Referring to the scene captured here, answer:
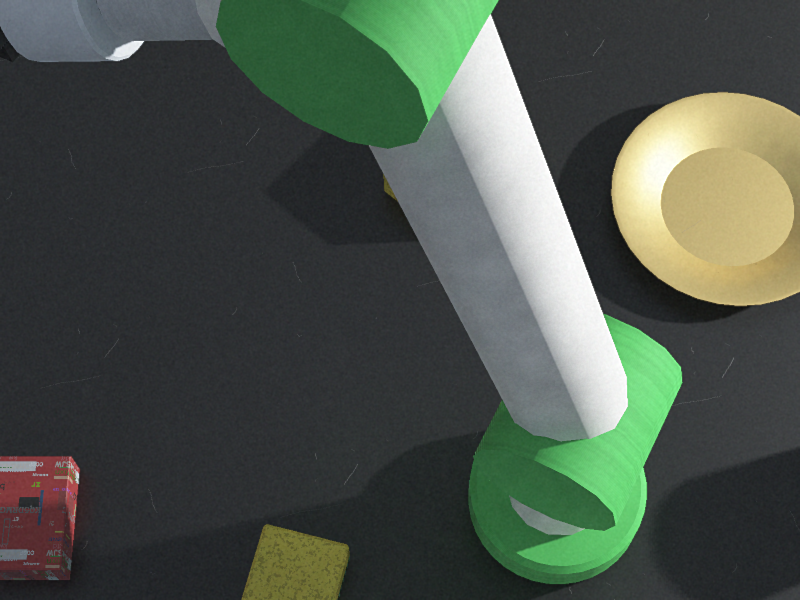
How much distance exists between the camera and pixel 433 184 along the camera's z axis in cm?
61.0

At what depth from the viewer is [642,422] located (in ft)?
2.681

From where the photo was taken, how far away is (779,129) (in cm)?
108.4

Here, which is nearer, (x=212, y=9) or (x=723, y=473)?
(x=212, y=9)

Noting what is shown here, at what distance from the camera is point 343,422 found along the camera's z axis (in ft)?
3.328

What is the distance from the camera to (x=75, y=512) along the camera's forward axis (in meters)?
0.990

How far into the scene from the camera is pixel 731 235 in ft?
3.485

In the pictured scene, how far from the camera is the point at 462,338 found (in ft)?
3.404

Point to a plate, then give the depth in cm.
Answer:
[714,197], 107.4 cm

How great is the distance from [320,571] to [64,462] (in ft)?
0.582

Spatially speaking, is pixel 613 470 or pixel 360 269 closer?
pixel 613 470

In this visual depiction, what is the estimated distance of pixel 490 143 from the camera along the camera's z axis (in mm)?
600

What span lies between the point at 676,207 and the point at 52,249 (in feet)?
1.424

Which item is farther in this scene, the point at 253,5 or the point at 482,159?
the point at 482,159

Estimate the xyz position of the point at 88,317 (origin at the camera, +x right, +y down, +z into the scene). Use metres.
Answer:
(-0.212, 0.012, 1.046)

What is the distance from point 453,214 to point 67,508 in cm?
44.4

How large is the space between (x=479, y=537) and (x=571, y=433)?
0.207 m

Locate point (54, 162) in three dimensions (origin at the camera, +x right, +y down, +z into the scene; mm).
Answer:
(-245, -98, 1094)
